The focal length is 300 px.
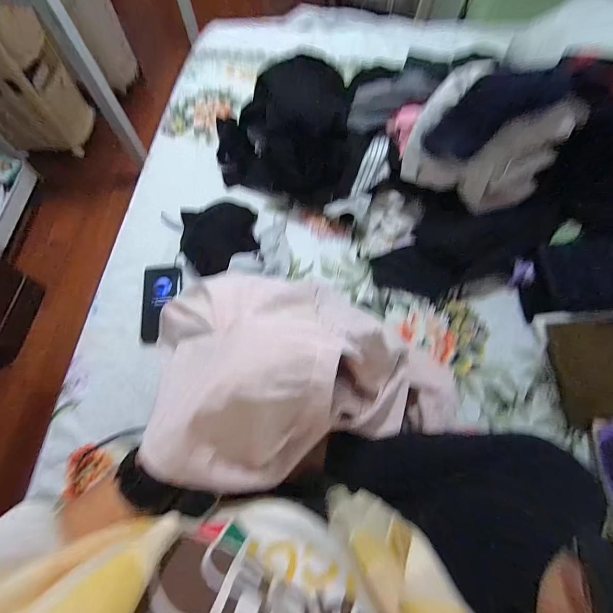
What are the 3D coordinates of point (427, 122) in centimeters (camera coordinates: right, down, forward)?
(22.5, -34.0, 57.5)

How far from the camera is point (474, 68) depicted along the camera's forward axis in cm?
50.9

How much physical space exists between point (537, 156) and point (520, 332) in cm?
33.2

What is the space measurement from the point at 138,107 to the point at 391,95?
5.556 feet

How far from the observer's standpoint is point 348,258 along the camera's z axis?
2.238ft

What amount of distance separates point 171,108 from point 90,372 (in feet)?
2.40

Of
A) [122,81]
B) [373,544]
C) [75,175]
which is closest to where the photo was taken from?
[373,544]

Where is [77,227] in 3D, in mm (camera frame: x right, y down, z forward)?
(-1066, -363, 1394)

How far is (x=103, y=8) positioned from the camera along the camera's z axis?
128.7 cm

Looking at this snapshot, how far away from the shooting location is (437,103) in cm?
55.2

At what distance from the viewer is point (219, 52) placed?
95.3cm

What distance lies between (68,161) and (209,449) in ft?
5.45

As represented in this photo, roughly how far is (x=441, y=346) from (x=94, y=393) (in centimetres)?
66.4

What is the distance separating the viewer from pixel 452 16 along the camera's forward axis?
1111 mm

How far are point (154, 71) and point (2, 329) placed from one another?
5.278 feet

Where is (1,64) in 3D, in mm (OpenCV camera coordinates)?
(-1099, -871, 1084)

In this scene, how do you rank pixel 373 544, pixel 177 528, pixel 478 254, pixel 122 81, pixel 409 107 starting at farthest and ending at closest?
pixel 122 81 > pixel 409 107 > pixel 478 254 > pixel 373 544 > pixel 177 528

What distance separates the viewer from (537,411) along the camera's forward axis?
1.862 feet

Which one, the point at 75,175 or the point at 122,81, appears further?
the point at 122,81

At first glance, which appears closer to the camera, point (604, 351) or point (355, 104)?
point (604, 351)

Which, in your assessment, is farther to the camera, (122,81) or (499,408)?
(122,81)

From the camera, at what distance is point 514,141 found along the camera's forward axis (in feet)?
1.78

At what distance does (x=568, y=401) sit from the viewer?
1.843ft
